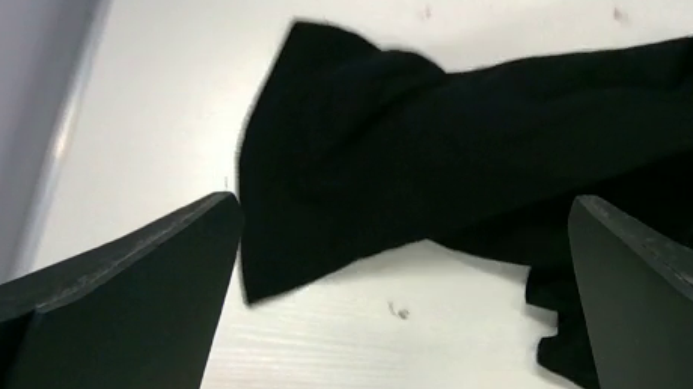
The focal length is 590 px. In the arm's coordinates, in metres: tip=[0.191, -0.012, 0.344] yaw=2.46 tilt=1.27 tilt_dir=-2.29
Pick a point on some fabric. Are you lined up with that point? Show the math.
Fabric: pixel (384, 166)
Where the gripper would land if lowered straight down: (366, 320)
Error right in the image ≈ 0.009 m
Error up in the image ≈ 0.116 m
Image right, in the arm's axes = (cos(yaw), sin(yaw)) = (cos(2.46), sin(2.46)) = (-0.777, 0.630)
Image up, in the arm's axes = (-sin(yaw), cos(yaw)) = (-0.630, -0.777)
Move = error right × image right + error up × image up = 0.009 × (-0.777, 0.630) + 0.116 × (-0.630, -0.777) = (-0.080, -0.084) m
Target = tip + move = (0.191, -0.012) + (-0.080, -0.084) = (0.111, -0.096) m
Length of the move = √((-0.080)² + (-0.084)²) = 0.116 m
Lined up (within 0.02 m)? 0.116 ≥ 0.02, so no
